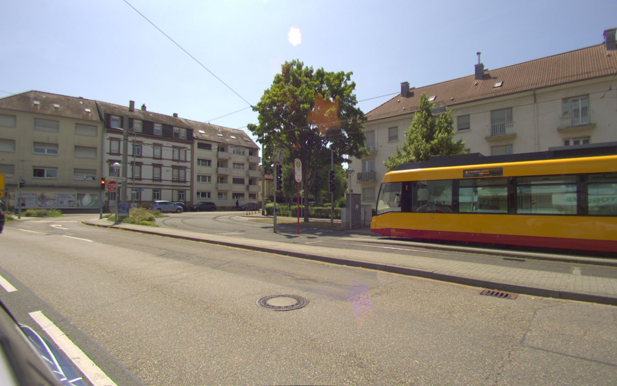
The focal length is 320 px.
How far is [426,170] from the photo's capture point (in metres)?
12.6

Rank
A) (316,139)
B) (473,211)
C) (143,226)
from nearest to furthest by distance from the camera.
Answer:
(473,211), (143,226), (316,139)

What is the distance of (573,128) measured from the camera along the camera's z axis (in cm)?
2253

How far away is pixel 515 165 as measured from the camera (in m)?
10.7

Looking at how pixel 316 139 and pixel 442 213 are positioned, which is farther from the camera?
pixel 316 139

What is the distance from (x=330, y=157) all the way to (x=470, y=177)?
13064 millimetres

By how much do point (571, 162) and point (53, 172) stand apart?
55933mm

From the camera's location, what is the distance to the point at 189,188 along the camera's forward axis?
53570 millimetres

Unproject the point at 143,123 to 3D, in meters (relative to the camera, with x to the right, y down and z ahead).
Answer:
(-24.45, -10.20, 48.83)

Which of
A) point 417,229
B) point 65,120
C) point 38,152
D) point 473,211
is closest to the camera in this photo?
point 473,211

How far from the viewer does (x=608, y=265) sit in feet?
25.9

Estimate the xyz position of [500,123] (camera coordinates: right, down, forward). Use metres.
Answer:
(15.89, -5.34, 25.85)

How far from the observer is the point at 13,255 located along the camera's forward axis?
8.74 meters

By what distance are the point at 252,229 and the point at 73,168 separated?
36.6 metres

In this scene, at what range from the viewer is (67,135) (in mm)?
42346

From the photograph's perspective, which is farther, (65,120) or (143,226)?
(65,120)

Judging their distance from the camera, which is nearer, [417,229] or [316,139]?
[417,229]

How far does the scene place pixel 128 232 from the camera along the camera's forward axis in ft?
52.0

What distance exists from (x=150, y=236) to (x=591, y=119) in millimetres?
28526

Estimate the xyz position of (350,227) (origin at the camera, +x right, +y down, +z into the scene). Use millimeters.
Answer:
(2822, 2062, 19198)

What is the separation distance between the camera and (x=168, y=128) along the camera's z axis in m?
51.7

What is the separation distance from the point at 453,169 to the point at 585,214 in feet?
13.1

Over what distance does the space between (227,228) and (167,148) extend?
36727mm
